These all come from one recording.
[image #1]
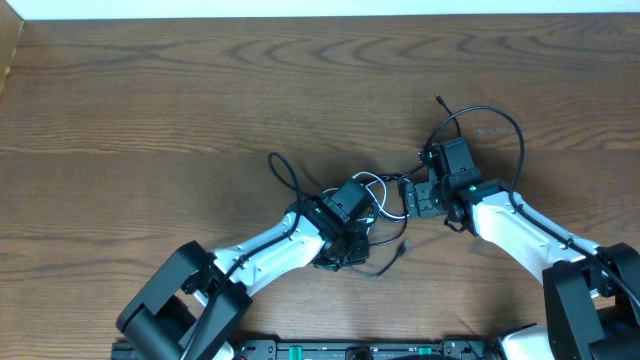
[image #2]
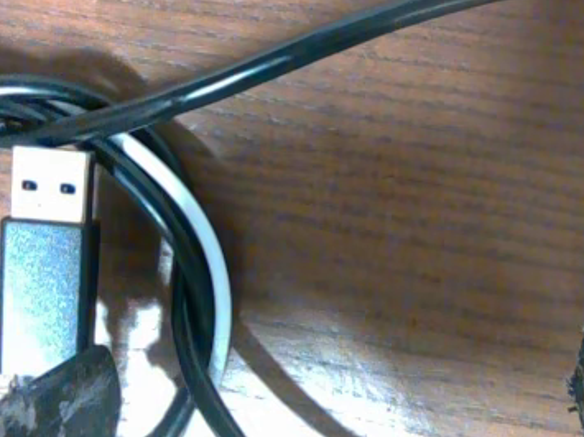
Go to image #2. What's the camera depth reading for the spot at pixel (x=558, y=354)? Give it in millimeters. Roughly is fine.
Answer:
103 millimeters.
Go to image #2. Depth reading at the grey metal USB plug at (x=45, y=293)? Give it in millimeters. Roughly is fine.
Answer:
101 millimeters.
